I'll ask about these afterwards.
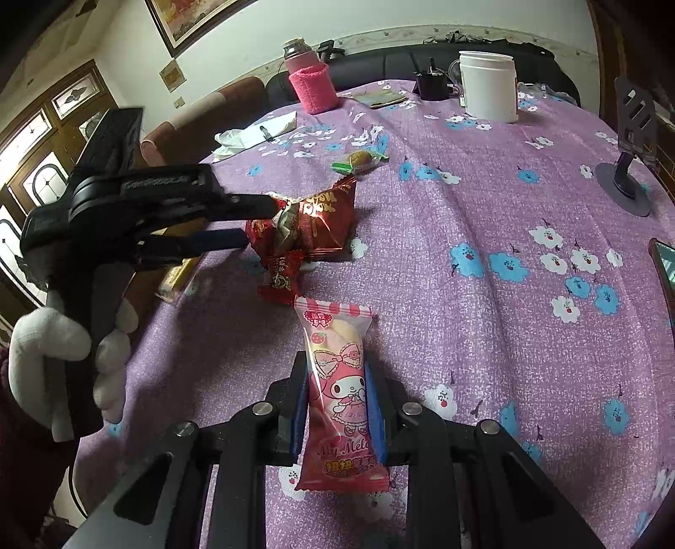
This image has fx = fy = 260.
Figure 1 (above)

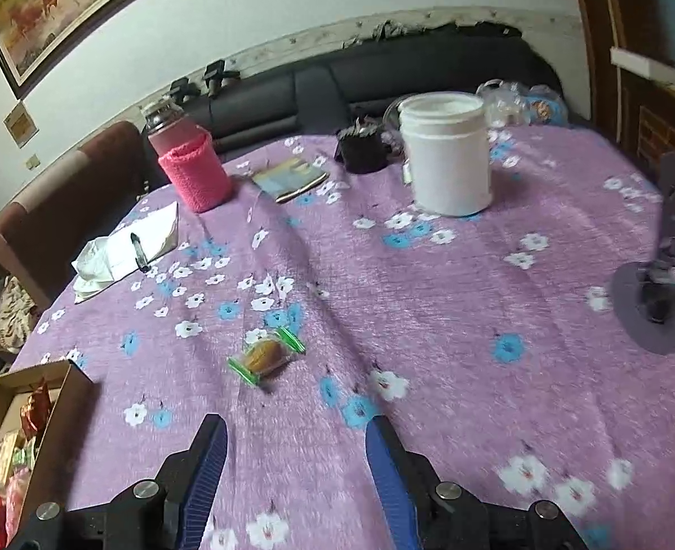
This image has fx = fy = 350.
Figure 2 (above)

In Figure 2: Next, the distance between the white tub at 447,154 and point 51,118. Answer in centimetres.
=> 234.2 cm
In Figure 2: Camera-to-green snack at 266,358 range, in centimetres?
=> The green snack at 266,358 sits about 22.6 cm away.
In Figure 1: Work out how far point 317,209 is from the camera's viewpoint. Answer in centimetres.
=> The depth is 17.0 cm.
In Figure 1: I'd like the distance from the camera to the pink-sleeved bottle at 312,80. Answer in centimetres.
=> Depth: 37.7 cm.
